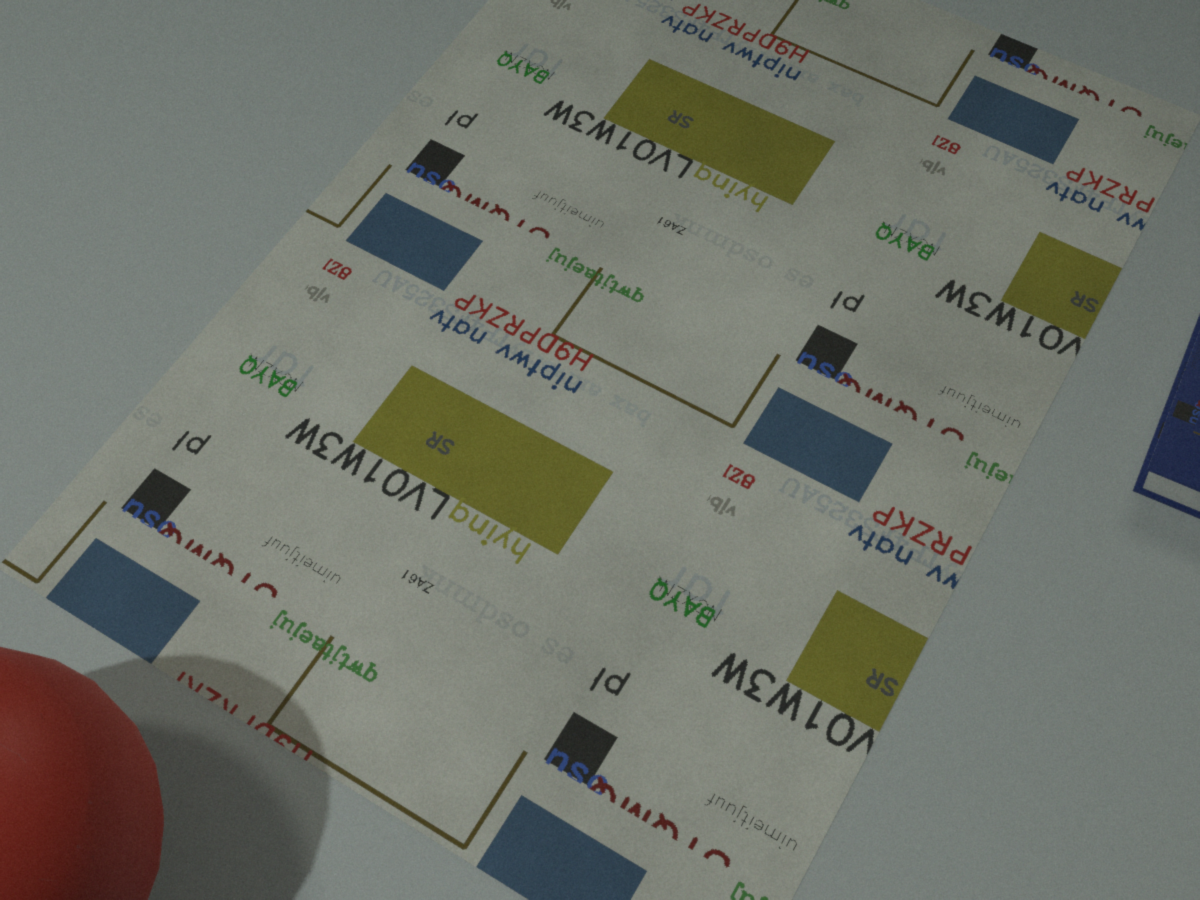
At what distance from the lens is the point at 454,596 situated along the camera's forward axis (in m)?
0.362

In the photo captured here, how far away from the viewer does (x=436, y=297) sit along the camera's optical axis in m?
0.405

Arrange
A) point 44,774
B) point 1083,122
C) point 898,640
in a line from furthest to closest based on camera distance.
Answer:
point 1083,122 → point 898,640 → point 44,774

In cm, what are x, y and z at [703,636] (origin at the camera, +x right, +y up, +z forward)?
(2.5, -4.6, 35.7)

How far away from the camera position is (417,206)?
0.420 metres

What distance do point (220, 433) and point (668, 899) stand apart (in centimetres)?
16.7

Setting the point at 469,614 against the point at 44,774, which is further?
the point at 469,614

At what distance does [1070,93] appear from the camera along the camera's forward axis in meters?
0.439

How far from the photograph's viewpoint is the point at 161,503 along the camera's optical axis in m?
0.375

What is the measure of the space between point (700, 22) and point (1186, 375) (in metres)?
0.183

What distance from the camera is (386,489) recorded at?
0.377m

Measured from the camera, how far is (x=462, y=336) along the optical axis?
1.309 feet

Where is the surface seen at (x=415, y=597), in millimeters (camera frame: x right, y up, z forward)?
(-46, -37, 362)

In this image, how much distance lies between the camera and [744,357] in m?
0.395

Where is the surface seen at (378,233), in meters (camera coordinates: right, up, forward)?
(-0.064, 0.062, 0.416)

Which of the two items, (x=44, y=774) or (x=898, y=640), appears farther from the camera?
(x=898, y=640)

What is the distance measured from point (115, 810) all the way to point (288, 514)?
4.11 inches

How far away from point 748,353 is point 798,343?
0.047 feet

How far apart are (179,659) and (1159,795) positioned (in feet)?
0.773

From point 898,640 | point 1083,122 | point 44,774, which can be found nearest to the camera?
point 44,774

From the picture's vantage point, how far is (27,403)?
390mm

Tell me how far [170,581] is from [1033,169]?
26.9 cm

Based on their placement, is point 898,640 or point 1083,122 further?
point 1083,122
